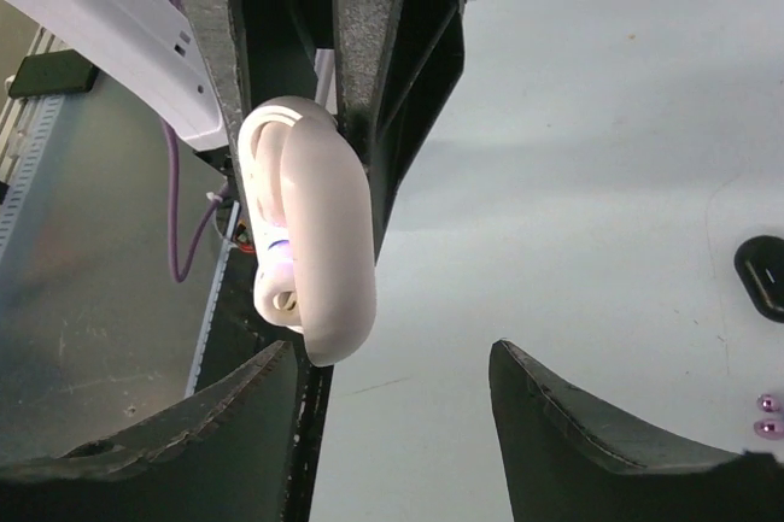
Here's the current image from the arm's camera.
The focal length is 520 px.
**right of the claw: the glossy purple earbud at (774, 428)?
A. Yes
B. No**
A

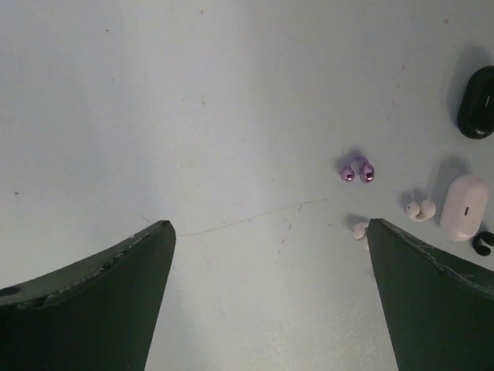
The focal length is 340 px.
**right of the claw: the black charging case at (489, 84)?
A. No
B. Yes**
B

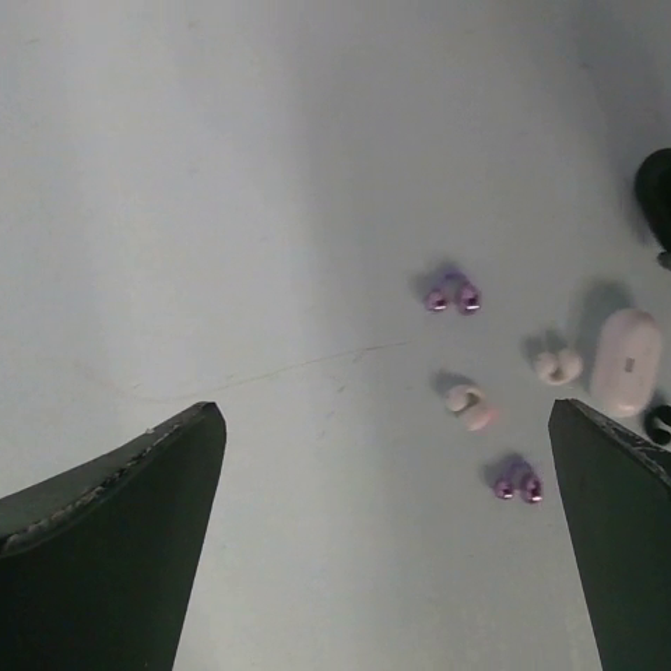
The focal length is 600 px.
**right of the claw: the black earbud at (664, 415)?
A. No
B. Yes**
B

